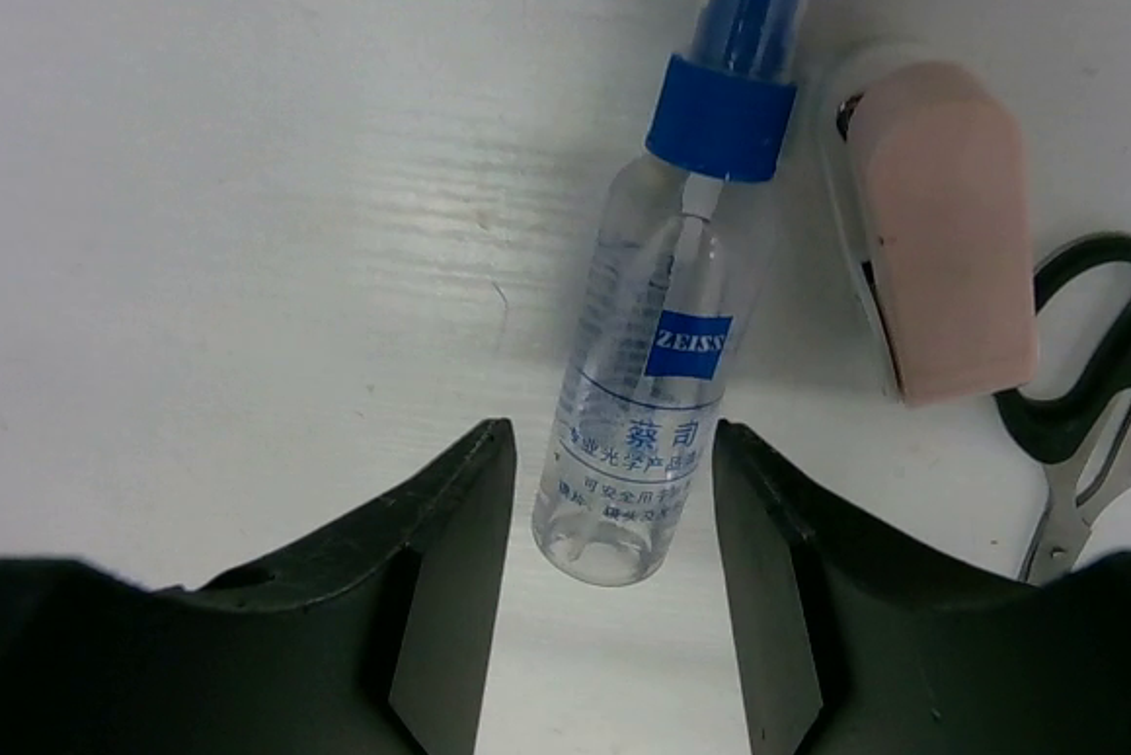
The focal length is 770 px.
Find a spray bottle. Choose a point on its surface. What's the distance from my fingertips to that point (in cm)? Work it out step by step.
Where the fingertips would meet: pixel (609, 438), depth ~ 14.9 cm
Spray bottle: pixel (656, 354), depth ~ 14.0 cm
Ahead = object depth - fingertip depth = 14.0 - 14.9 = -0.9 cm
Right of the fingertips ~ 0.8 cm
Down from the fingertips ~ -1.6 cm
Straight-line distance = sqrt(ahead**2 + right**2 + down**2) = sqrt((-0.9)**2 + 0.8**2 + (-1.6)**2) = 2.0 cm
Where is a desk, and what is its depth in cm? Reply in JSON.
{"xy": [285, 158], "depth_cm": 15.9}
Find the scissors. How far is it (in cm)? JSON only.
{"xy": [1124, 373], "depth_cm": 15.6}
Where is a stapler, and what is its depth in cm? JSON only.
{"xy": [948, 256], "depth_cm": 11.8}
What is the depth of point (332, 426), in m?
0.190
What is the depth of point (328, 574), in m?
0.075
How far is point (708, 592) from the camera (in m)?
0.201
